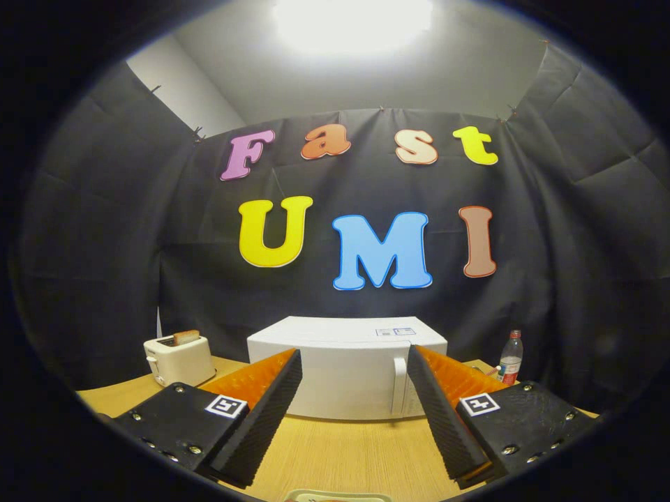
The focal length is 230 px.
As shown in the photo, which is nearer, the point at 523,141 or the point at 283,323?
the point at 283,323

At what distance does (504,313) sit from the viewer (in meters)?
0.629

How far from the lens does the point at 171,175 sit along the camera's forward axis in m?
0.843

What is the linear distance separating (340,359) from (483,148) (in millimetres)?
1099

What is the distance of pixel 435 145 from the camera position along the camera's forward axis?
826mm

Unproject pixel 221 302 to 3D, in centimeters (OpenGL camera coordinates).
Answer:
(-43.8, -21.8, -77.8)

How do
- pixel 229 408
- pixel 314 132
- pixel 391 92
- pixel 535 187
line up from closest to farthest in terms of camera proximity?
pixel 229 408, pixel 535 187, pixel 314 132, pixel 391 92

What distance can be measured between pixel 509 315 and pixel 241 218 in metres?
1.119

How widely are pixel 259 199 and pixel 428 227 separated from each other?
0.665 meters

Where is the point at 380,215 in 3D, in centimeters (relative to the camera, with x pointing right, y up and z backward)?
(16.1, 14.5, -79.4)

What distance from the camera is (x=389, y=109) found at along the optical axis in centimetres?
92.0

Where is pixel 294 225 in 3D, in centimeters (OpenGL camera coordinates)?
(-15.2, 10.8, -83.3)

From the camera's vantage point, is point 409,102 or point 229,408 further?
point 409,102

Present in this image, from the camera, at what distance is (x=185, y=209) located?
34.51 inches

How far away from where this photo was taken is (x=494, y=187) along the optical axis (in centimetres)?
74.0

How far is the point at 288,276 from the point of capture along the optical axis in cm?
79.2

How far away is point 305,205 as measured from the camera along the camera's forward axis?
0.847 metres

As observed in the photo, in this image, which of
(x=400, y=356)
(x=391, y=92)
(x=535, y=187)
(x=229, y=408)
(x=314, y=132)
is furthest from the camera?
(x=391, y=92)

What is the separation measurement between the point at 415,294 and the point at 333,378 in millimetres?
459

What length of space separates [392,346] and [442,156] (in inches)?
34.09

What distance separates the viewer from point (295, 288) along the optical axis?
77.9 cm

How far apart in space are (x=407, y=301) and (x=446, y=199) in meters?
0.456

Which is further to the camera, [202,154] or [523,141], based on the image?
[202,154]
